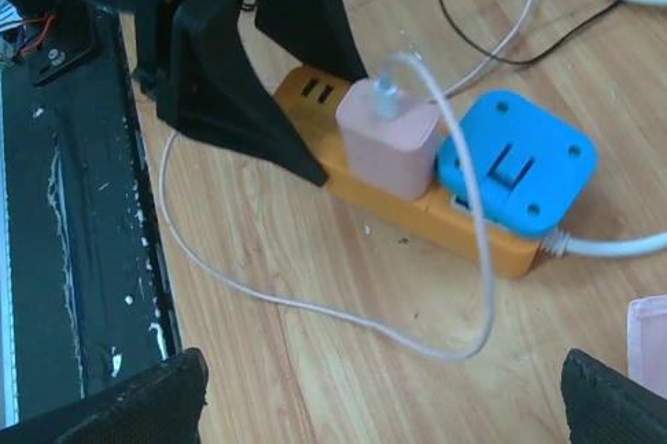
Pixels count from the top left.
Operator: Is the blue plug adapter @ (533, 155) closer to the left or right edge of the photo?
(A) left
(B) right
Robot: (B) right
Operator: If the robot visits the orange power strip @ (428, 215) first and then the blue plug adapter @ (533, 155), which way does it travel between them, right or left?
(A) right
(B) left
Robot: (A) right
